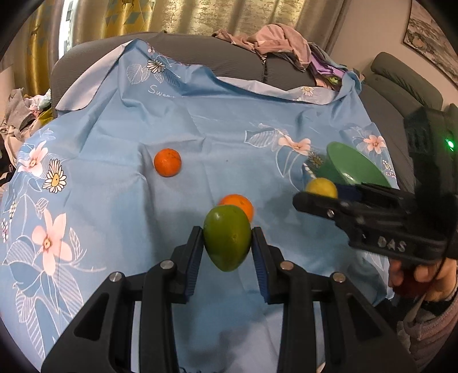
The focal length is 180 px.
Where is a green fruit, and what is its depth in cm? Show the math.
Position in the image: (226, 224)
Opposite edges: (204, 238), (250, 238)
Size in pixels = 250 − 204 = 46 px
Physical size ≈ 3.0 cm
Distance from the camera = focal length × physical size / size in pixels = 180 × 3.0 / 46 = 11.7 cm
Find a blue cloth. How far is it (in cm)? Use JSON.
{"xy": [88, 209], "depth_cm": 17.9}
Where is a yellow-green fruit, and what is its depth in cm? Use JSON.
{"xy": [320, 185], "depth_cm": 14.4}
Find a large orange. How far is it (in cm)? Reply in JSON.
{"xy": [167, 161], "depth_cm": 24.0}
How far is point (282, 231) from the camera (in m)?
0.241
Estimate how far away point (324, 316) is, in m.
0.055
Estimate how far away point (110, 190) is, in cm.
19.7
